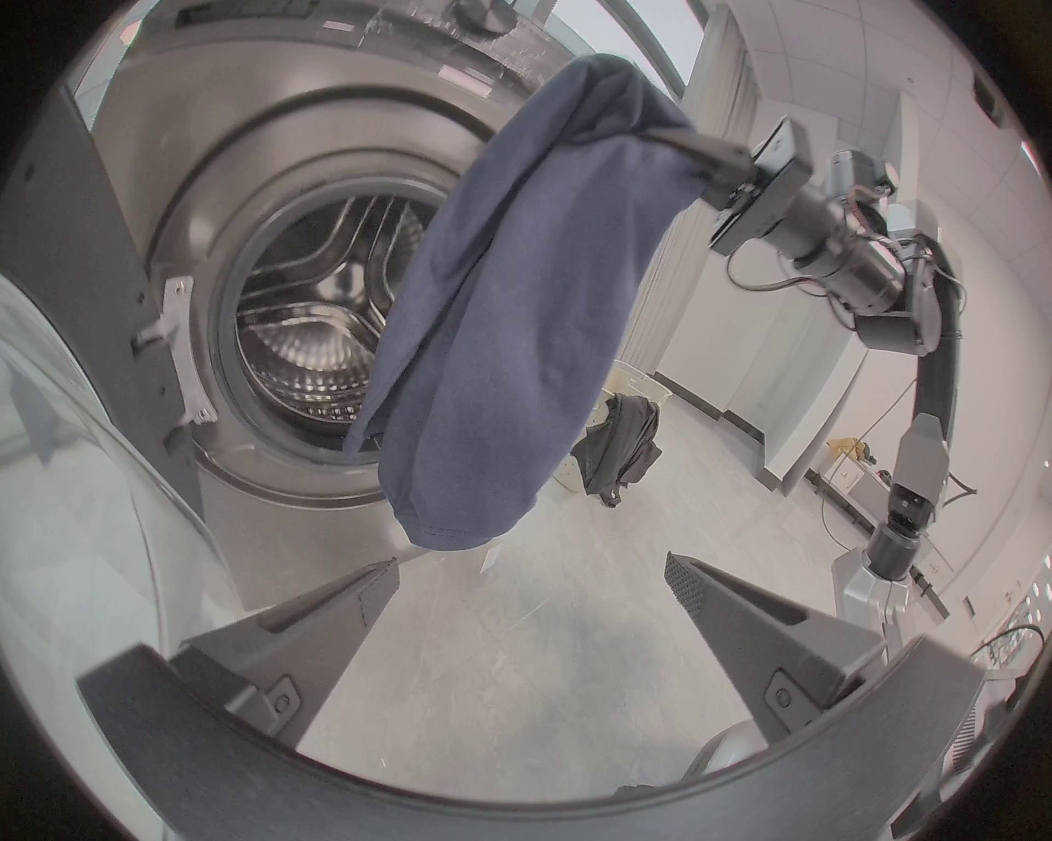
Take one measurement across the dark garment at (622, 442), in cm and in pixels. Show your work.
Actual span ≈ 29.6 cm
Edges: (587, 493), (651, 402)
Span in the image = sqrt((651 - 587)^2 + (493 - 402)^2) = 111 px
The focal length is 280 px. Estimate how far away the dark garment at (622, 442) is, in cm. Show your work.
Distance = focal length * actual span / span in the image = 280 * 29.6 / 111 = 74.7 cm
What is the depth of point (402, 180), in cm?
18.1
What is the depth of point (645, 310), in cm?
160.2
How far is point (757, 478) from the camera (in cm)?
142.8
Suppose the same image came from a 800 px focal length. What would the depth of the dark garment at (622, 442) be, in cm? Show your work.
Distance = focal length * actual span / span in the image = 800 * 29.6 / 111 = 213.3 cm
